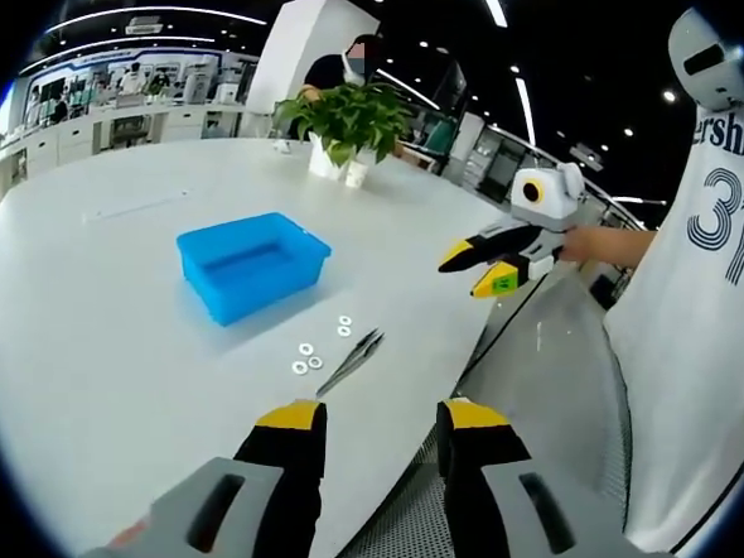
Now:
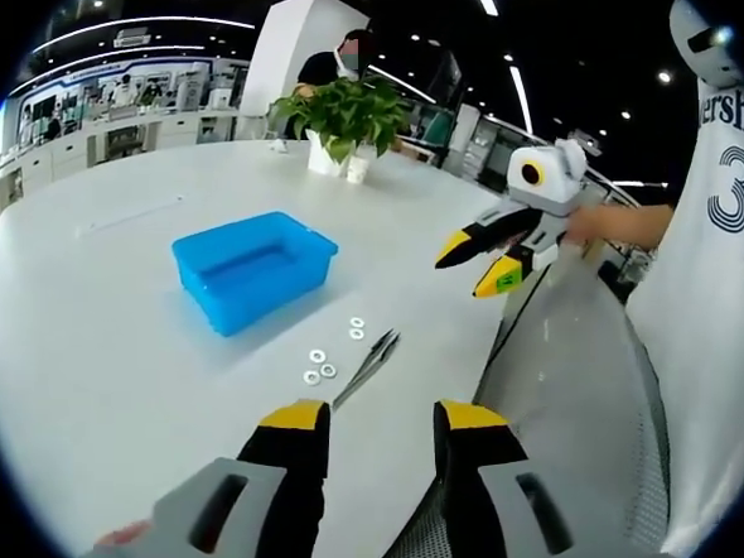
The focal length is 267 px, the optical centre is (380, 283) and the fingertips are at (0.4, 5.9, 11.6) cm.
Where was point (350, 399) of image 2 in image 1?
[333, 389]
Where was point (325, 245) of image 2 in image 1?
[319, 247]
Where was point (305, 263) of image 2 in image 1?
[300, 262]
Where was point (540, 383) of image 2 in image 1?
[522, 382]
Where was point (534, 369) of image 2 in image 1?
[517, 370]
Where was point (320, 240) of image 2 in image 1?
[315, 242]
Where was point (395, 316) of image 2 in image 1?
[382, 316]
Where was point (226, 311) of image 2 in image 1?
[225, 303]
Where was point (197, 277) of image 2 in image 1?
[199, 270]
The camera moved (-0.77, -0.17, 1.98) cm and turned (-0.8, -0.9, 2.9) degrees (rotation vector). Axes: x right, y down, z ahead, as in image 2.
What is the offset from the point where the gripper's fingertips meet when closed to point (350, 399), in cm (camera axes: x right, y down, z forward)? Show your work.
Same point in image 1: (333, 389)
Lens distortion: small
Without the rotation = (333, 389) rotated by (0.8, 0.9, -2.9) degrees = (343, 387)
Parallax in y = 387 - 399 = -12 px
Pixels from centre = 387 - 283 = 104 px
Depth = (focal length × move down - pixels from centre × move ahead) / parallax = (267 × (-0.17) - 104 × 1.98) / (-12) = (-45.39 - 205.92) / (-12) = -251.31 / (-12) = 20.9 cm
Right of the camera ≈ -2.5 cm
Down from the camera ≈ 9.8 cm
Offset = (right, down, depth) - fingertips = (-2.5, 9.8, 20.9) - (0.4, 5.9, 11.6) = (-2.9, 3.9, 9.3) cm
Between the fingers? no
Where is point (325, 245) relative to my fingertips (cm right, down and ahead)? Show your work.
Same point in image 1: (319, 247)
Lens distortion: small
Without the rotation = (319, 247) rotated by (0.8, 0.9, -2.9) degrees = (321, 246)
Parallax in x = 321 - 325 = -4 px, too small to triangulate
Depth ≈ 31.6 cm
Right of the camera = (x - centre x) × depth / focal length = (325 - 380) × 31.6 / 267 = -6.5 cm
Down from the camera = (y - centre y) × depth / focal length = (245 - 283) × 31.6 / 267 = -4.5 cm
Offset = (right, down, depth) - fingertips = (-6.5, -4.5, 31.6) - (0.4, 5.9, 11.6) = (-6.9, -10.4, 20.0) cm
Between the fingers? no
